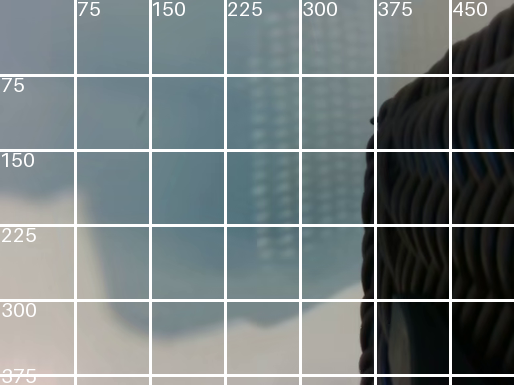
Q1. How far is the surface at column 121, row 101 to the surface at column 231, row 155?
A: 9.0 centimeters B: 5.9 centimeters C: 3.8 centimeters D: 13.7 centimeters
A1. B

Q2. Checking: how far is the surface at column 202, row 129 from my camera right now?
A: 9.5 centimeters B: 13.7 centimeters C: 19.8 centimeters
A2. C

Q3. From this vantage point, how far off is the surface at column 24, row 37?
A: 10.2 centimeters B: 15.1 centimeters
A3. B

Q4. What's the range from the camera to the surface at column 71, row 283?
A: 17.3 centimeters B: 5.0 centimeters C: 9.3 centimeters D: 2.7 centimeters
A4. A

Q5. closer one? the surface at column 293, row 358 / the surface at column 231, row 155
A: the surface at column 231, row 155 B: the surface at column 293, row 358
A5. A

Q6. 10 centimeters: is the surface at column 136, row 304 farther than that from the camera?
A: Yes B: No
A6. A

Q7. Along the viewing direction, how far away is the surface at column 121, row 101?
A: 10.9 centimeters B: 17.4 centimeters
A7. B

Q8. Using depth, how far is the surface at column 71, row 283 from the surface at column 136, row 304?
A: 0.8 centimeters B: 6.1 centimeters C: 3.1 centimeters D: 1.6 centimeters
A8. C

